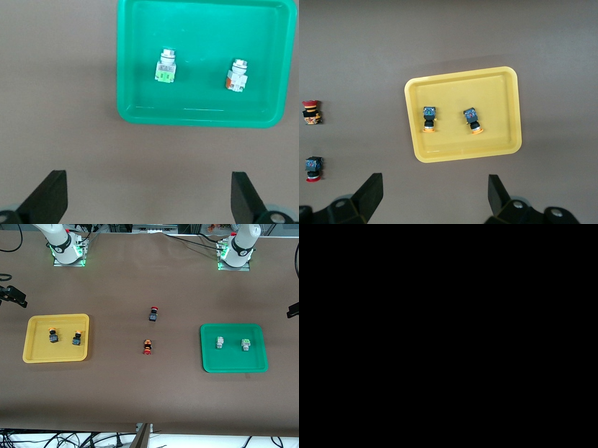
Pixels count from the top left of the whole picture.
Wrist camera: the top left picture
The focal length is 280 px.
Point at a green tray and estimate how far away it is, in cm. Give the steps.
Position in the image: (206, 105)
Opposite edges: (117, 48), (291, 56)
Size in pixels = √((291 - 117)² + (56 - 48)²) = 174 px
Physical size ≈ 33.4 cm
Distance from the camera = focal length × physical size / size in pixels = 280 × 33.4 / 174 = 53.7 cm
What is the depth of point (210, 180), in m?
0.620
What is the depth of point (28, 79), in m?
0.566
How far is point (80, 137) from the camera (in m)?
0.594
